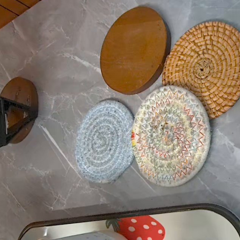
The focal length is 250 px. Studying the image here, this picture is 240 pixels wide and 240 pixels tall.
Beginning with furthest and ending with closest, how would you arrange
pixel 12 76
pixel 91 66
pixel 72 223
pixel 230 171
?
pixel 12 76, pixel 91 66, pixel 72 223, pixel 230 171

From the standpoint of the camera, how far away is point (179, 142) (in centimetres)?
27.4

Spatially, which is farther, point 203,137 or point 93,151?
point 93,151

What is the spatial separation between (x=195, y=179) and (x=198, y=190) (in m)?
0.012

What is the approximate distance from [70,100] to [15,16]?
0.305m

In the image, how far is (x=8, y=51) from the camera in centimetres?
59.7

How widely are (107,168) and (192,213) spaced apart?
0.138 m

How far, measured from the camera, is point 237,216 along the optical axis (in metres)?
0.221

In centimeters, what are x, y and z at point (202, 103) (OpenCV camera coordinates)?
(9.1, -1.7, 26.9)

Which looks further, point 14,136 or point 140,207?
point 14,136

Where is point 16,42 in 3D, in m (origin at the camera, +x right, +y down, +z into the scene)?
(-0.181, -0.135, 0.581)

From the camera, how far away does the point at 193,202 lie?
0.258m

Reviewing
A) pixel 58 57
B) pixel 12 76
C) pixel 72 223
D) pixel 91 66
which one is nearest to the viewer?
pixel 72 223

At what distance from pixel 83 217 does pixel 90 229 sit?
1.7 cm

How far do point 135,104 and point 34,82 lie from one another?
0.762ft

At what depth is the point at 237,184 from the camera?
22.7cm

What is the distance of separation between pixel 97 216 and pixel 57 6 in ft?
1.162

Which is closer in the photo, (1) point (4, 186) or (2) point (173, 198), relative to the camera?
(2) point (173, 198)

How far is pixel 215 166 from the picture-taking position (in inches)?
9.79

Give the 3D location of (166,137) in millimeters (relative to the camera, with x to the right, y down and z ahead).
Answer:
(54, 19, 288)

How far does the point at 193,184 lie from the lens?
0.861ft

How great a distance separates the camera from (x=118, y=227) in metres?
0.312

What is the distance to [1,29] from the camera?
0.634 meters
